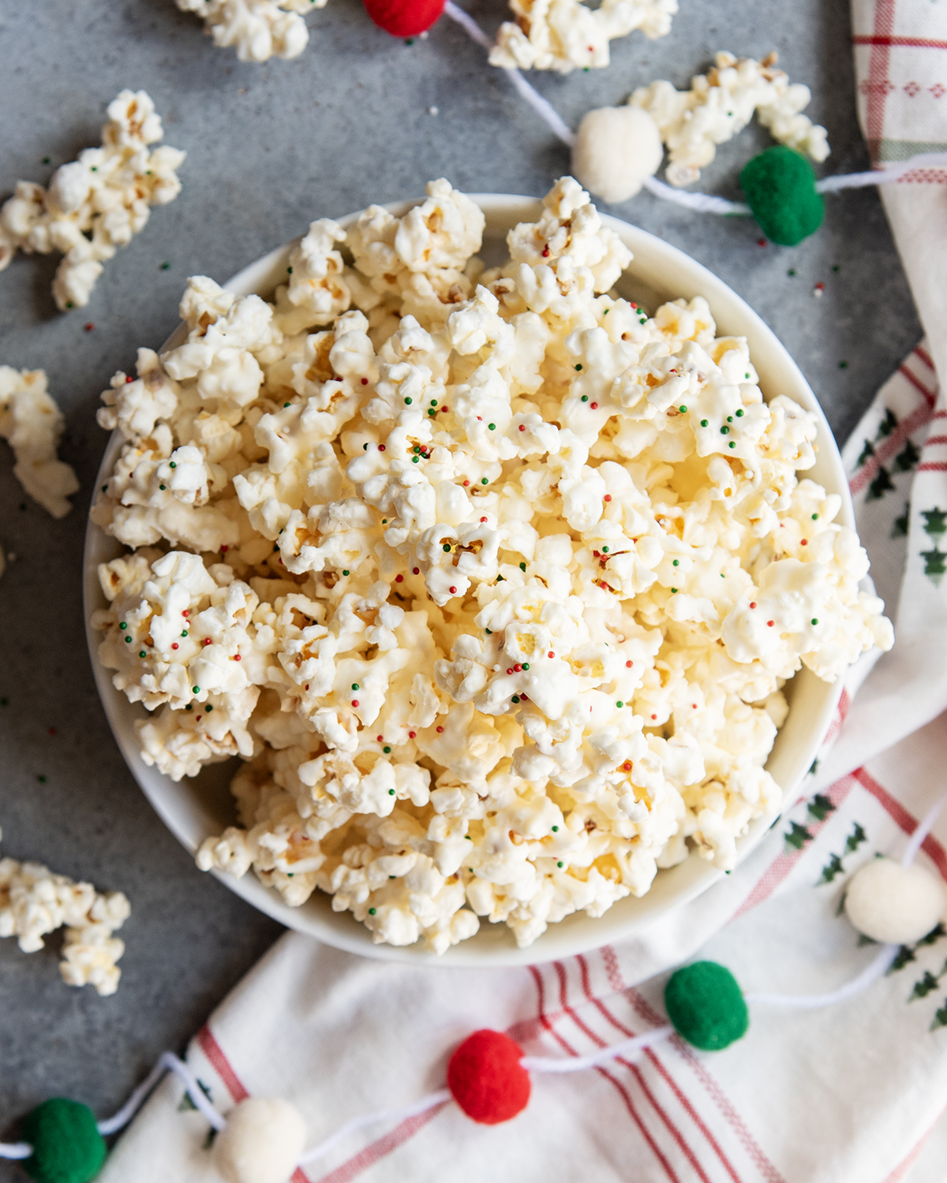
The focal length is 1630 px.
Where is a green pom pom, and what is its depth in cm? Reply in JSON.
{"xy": [783, 194], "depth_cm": 46.5}
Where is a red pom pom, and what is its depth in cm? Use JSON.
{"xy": [489, 1078], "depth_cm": 47.3}
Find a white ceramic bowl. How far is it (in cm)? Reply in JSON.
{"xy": [670, 885], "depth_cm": 43.1}
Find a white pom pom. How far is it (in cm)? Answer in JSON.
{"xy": [615, 151], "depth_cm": 46.3}
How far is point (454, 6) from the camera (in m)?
0.472
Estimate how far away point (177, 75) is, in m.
0.471
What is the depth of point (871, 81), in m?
0.470
